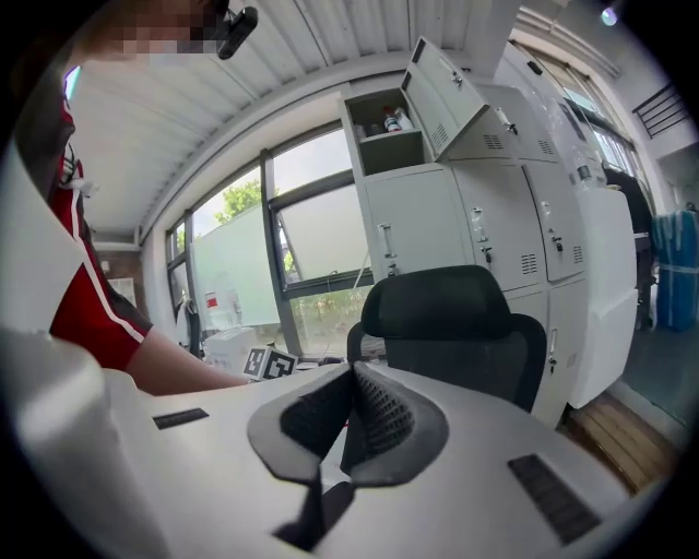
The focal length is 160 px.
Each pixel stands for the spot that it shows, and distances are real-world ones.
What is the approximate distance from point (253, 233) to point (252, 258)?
260 millimetres

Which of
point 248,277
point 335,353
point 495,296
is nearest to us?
point 495,296

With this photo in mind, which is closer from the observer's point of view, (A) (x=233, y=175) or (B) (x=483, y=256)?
(B) (x=483, y=256)

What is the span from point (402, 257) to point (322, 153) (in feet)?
4.93

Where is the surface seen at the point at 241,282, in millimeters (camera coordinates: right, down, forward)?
(-1193, -8, 1598)

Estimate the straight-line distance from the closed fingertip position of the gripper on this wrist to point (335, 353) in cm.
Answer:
144.8

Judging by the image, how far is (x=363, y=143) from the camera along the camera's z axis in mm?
544

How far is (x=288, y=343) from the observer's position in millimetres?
1448

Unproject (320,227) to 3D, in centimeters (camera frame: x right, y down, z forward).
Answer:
(-27.8, -48.8, 139.9)

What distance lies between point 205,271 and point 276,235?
1.33m

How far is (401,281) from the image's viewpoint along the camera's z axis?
1.456 ft

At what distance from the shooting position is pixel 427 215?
464 millimetres

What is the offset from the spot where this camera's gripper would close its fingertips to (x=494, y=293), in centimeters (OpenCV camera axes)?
(29.2, -3.3, 16.5)

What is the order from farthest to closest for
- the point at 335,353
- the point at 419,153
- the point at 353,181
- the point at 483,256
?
the point at 335,353 → the point at 353,181 → the point at 419,153 → the point at 483,256

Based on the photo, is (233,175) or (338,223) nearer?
(338,223)

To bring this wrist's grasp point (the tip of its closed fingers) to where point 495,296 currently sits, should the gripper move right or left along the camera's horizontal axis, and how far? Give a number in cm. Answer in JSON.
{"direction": "right", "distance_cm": 29.3}

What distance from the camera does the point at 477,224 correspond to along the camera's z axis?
426mm

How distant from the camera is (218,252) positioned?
1687 mm

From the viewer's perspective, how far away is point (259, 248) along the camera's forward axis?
150.4cm

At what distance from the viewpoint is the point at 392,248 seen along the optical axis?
1.635 feet

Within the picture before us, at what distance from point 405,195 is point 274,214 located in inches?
54.24

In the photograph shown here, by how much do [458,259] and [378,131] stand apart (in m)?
0.69

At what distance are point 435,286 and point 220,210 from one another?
2.47m

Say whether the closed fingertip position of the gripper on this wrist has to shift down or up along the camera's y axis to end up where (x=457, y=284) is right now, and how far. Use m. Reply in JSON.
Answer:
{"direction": "up", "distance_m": 0.050}

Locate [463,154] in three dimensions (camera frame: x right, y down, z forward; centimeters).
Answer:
(37.7, -43.6, 41.2)

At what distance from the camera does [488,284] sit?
28.5 centimetres
